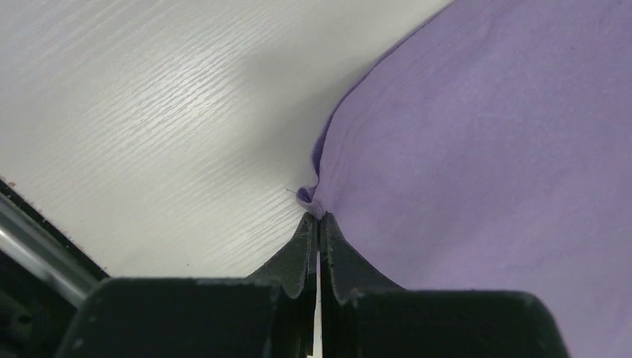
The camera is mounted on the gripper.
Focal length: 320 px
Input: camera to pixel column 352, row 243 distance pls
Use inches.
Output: 8 in
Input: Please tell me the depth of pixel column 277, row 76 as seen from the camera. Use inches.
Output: 7 in
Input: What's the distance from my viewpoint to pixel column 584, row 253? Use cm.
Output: 23 cm
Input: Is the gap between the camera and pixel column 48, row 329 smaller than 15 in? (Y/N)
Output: Y
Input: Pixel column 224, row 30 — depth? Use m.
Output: 0.17 m
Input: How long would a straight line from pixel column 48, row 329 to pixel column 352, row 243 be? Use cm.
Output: 19 cm
